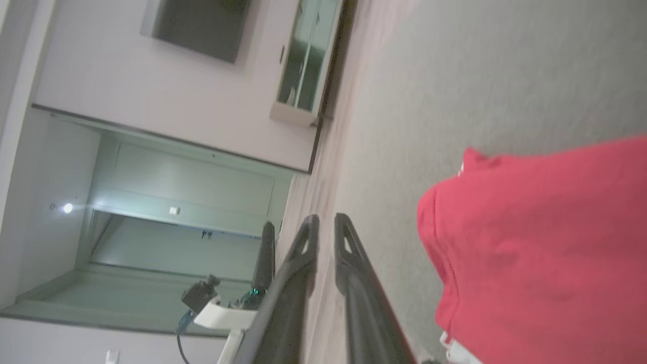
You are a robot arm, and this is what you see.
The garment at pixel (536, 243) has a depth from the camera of 13.7 cm.
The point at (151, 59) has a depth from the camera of 195.8 cm.
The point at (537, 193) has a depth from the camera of 13.2 cm.
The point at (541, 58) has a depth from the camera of 17.6 cm.
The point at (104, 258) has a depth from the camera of 301.6 cm.
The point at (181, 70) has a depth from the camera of 210.2 cm.
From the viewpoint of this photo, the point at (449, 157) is 25.2 cm away.
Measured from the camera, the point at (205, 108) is 221.2 cm away.
